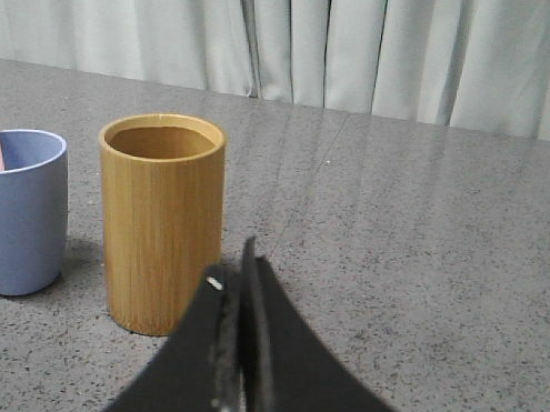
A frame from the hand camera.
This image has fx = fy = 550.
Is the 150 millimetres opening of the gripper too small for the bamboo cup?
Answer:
no
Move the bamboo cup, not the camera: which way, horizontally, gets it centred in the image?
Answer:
right
